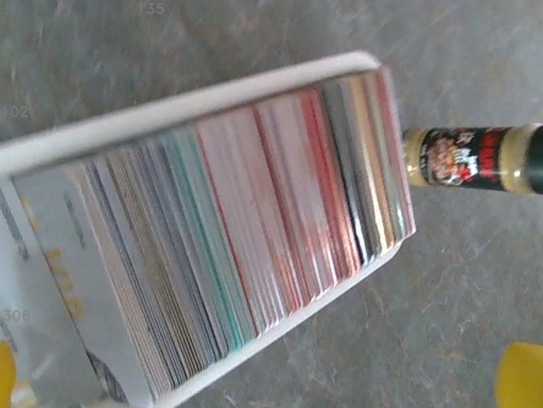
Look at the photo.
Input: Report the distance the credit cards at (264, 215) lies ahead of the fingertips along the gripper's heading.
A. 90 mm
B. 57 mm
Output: A.
